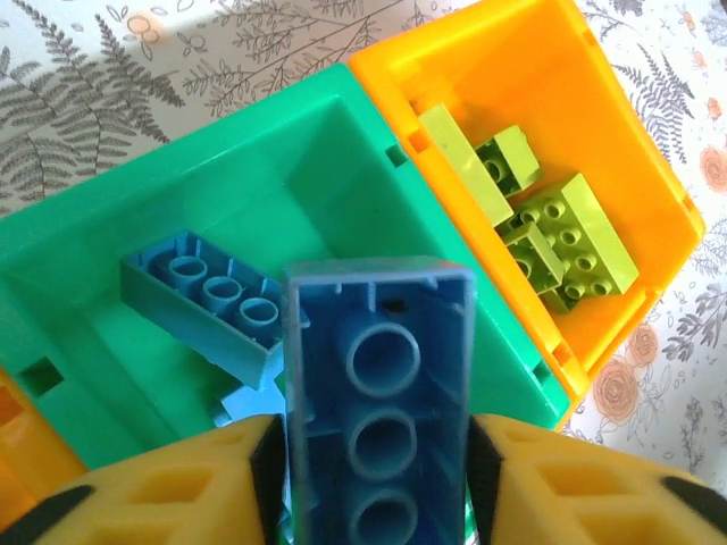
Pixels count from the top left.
- Is it an upward or downward move in the gripper's image to point at the orange bin at x=545, y=80?
= up
- how to center the jaws on the green bin at x=295, y=159? left or right, up or down, how much
I need it in cm. A rough figure will do.
= 3 to the left / 4 up
- Is the orange bin at x=545, y=80 beyond where the jaws end up after a 40 cm advance along their pointing direction? True or false?
= false
- Work out how far left or right the orange bin at x=545, y=80 is from the claw. I need it in cm. A rough figure will do.
= 8 to the right
- Is the blue brick at x=381, y=375 at a distance of less than 3 cm from the tips of the gripper fingers? True or false?
= true
